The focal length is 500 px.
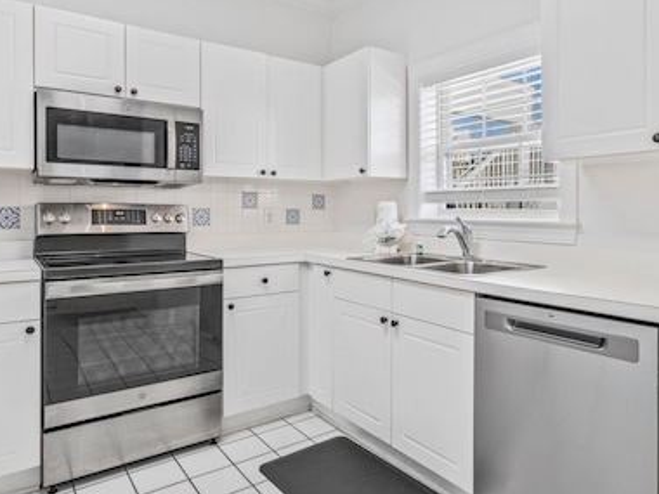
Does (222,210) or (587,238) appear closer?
(587,238)

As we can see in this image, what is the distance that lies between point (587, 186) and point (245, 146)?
1.83 meters

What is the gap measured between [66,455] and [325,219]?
2028 millimetres

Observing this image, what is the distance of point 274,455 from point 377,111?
6.16 ft

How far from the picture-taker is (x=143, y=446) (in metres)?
2.41

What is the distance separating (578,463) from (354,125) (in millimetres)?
2065

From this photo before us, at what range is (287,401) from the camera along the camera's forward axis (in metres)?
2.87

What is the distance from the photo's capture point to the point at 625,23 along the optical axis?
155 cm

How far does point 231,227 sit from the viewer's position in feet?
10.5

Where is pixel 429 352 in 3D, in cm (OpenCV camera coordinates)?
(40, 42, 202)

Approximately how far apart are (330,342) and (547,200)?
1.29m

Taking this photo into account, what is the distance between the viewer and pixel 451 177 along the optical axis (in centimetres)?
276

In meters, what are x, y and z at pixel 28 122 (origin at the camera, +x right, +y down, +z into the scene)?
(-1.34, -0.57, 2.32)

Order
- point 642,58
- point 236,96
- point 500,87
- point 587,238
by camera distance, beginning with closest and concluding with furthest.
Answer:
point 642,58, point 587,238, point 500,87, point 236,96

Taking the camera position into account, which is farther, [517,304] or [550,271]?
[550,271]

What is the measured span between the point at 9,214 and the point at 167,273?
0.88 m

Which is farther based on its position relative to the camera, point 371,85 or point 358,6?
point 358,6

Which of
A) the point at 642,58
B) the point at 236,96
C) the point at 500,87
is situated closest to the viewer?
the point at 642,58

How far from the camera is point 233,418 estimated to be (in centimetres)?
272

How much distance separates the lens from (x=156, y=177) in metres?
2.58

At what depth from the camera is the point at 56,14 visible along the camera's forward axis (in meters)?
2.35

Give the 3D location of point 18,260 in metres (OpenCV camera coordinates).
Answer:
(-1.47, 0.06, 2.51)

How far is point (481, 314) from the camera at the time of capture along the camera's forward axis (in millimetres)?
1776
